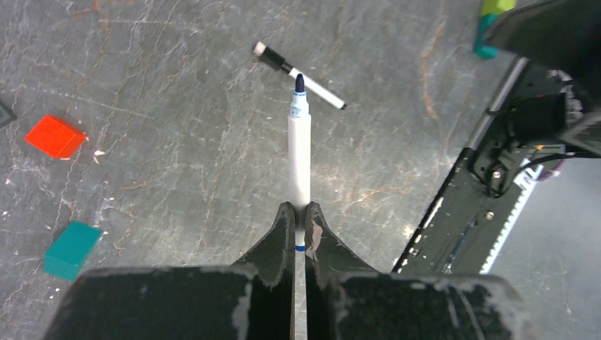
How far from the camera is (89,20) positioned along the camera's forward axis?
0.864 feet

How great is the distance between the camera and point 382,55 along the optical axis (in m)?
0.35

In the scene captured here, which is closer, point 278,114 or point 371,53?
point 278,114

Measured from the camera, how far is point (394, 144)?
362mm

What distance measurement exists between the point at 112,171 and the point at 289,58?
0.20m

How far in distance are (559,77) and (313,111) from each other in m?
0.37

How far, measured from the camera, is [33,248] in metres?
0.26

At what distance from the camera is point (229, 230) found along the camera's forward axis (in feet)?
1.01

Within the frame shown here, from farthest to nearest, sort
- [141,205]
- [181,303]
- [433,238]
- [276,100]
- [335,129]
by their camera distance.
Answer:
[433,238]
[335,129]
[276,100]
[141,205]
[181,303]

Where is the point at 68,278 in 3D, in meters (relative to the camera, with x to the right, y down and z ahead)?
(-0.207, 0.094, 0.265)

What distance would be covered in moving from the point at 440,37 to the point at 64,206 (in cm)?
43.9

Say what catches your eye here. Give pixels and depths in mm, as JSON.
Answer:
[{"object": "pen", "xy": [299, 152], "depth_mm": 125}]

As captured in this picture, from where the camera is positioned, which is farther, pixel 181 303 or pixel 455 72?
pixel 455 72

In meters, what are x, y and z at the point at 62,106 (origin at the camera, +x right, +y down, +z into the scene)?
(-0.209, -0.055, 0.260)

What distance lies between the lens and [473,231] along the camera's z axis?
1.315ft

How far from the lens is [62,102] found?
260mm

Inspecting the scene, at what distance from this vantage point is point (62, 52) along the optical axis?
25.8 centimetres

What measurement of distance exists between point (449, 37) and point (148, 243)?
414mm
